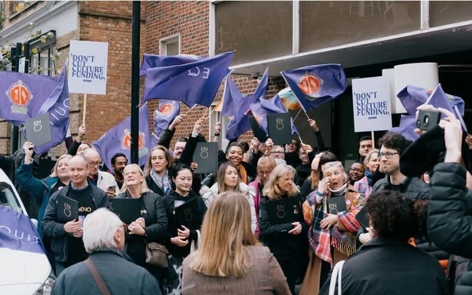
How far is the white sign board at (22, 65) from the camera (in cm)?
1625.0
